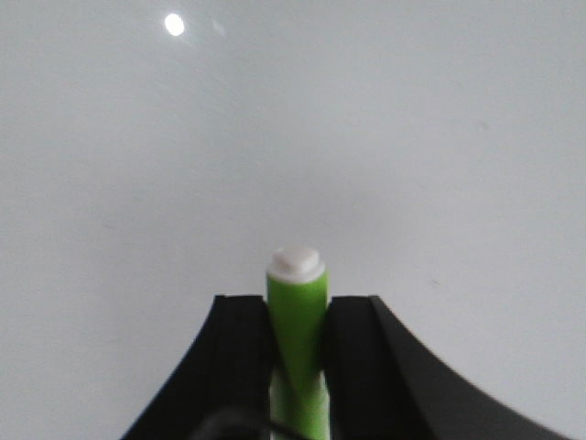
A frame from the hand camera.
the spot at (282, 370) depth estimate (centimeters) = 11.1
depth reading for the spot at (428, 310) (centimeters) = 23.1
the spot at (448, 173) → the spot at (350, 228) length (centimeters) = 5.8
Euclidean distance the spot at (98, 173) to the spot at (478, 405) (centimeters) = 22.1
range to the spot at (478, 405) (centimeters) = 7.5
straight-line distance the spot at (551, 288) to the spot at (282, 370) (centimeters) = 17.9
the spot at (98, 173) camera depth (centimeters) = 24.3
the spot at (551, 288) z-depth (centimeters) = 22.9
